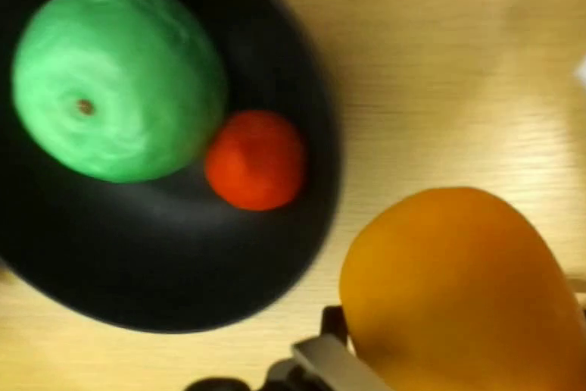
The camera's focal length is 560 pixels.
> Test: the small red fruit width greater than 0.08 meters?
no
> what's the real distance the green apple at x=117, y=81 to the black bowl at x=141, y=256
Report lengths in m.
about 0.111 meters
